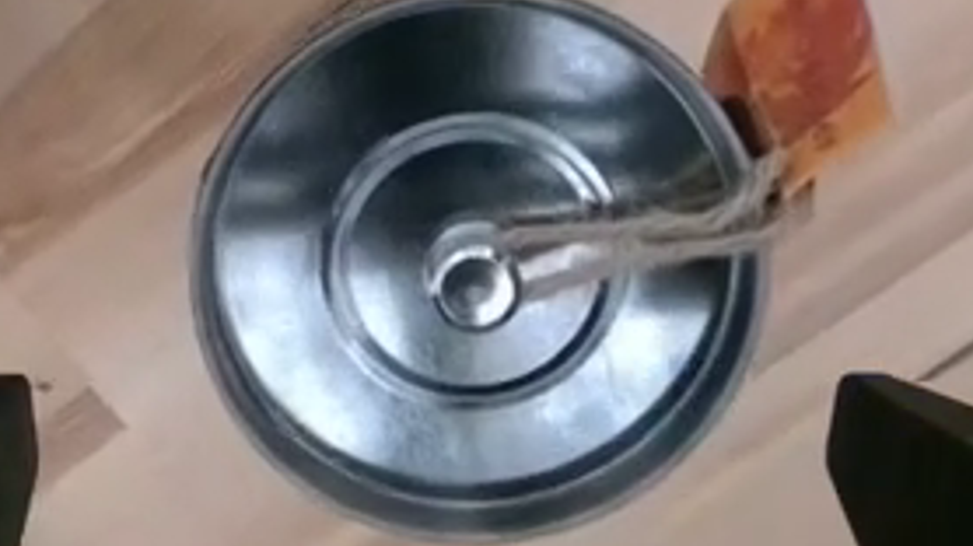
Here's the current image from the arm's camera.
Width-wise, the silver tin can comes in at 7.5 cm.
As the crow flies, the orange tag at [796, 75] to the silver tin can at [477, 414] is 6.3 cm.
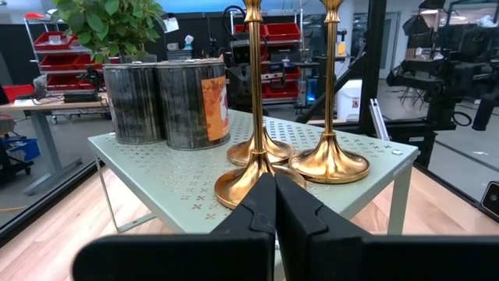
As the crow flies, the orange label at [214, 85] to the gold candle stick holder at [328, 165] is 14.2 cm.
